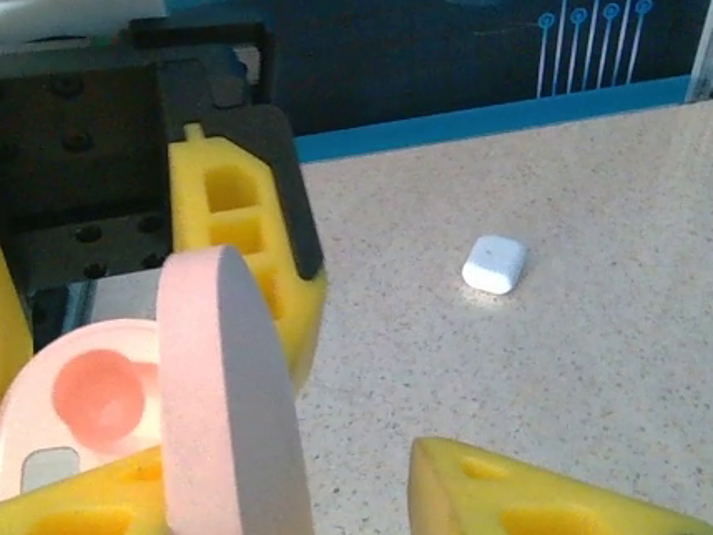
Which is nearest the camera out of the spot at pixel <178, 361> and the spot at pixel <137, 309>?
the spot at pixel <178, 361>
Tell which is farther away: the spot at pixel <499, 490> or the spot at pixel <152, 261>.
the spot at pixel <152, 261>
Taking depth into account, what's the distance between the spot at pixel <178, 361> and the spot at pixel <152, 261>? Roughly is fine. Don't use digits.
eleven centimetres
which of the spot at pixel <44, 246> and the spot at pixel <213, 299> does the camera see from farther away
the spot at pixel <44, 246>
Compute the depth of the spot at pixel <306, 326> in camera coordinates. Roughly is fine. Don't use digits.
twelve centimetres
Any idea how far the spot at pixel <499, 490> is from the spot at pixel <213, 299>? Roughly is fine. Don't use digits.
four centimetres
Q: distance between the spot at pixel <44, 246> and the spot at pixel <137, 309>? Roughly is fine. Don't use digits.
forty-three centimetres
